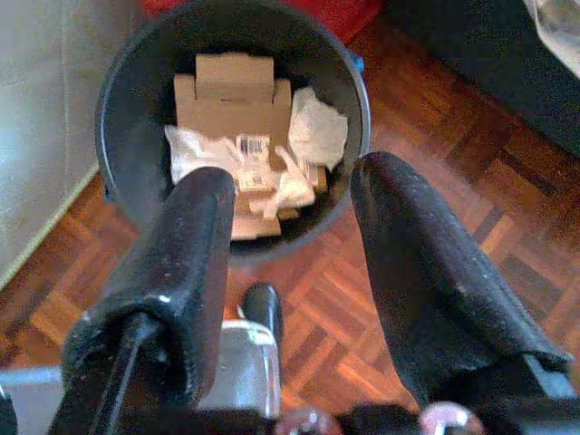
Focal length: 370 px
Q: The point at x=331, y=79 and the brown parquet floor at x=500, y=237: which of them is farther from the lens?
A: brown parquet floor at x=500, y=237
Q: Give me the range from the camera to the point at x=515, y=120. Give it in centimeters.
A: 62.2
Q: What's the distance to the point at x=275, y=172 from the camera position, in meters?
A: 0.513
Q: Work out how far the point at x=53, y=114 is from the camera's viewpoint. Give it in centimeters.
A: 47.4
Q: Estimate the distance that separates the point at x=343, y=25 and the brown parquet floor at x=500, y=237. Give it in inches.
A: 17.3
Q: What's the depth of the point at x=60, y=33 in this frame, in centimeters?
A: 41.2
